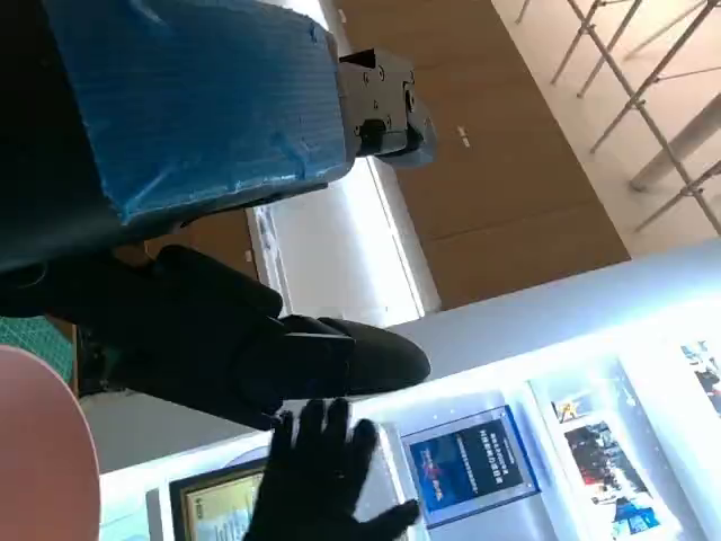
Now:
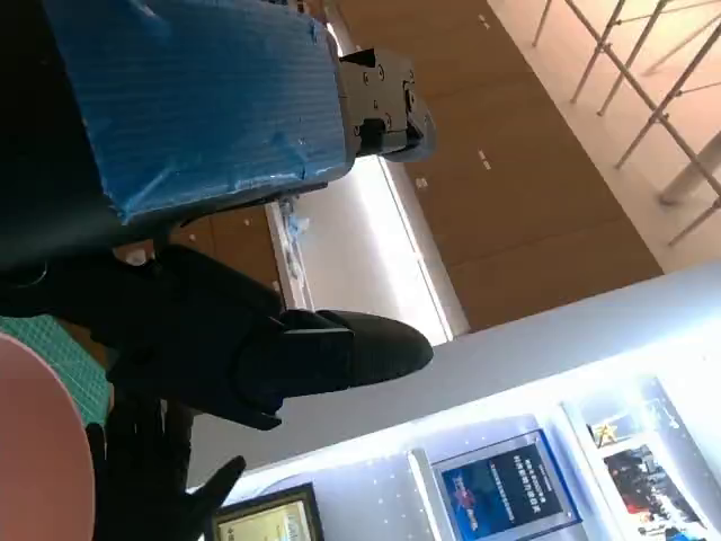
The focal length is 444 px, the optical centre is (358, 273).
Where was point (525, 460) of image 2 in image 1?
[491, 434]
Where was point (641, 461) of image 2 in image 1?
[599, 436]
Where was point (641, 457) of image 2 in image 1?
[599, 432]
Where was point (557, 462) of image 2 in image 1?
[520, 436]
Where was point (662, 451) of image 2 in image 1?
[619, 427]
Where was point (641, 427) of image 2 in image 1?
[601, 404]
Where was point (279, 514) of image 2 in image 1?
[246, 485]
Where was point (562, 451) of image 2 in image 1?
[526, 426]
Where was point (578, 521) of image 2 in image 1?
[537, 492]
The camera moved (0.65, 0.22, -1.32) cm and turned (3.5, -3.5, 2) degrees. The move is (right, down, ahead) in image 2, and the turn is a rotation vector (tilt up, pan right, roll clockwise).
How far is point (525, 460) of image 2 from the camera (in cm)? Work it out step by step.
Match in image 1: (491, 434)
Lens distortion: small
Without the rotation = (491, 434) rotated by (-3.5, 3.5, -2) degrees = (531, 464)
Shift in x = 531 - 525 = 6 px, too small to triangulate
Depth ≈ 105.2 cm
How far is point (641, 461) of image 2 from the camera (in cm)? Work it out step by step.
Match in image 1: (599, 436)
Lens distortion: small
Without the rotation = (599, 436) rotated by (-3.5, 3.5, -2) degrees = (648, 465)
Shift in x = 648 - 641 = 7 px, too small to triangulate
Depth ≈ 102.1 cm
